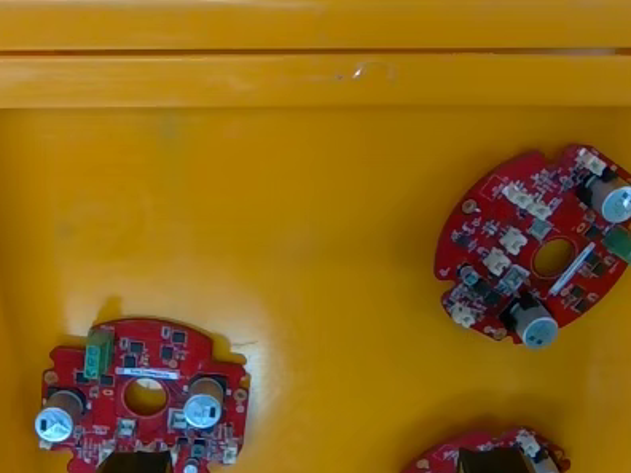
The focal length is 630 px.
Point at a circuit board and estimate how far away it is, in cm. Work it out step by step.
Location: (171, 357)
Edge pixels: (43, 392), (245, 416)
Size in the image = √((245 − 43)² + (416 − 392)²) = 203 px
Physical size ≈ 9.1 cm
Distance from the camera = focal length × physical size ÷ size in the image = 630 × 9.1 ÷ 203 = 28.2 cm
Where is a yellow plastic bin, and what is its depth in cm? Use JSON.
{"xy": [286, 123], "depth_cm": 24.6}
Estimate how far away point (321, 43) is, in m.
0.17
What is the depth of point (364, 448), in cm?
30.5
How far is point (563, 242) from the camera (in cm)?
26.6
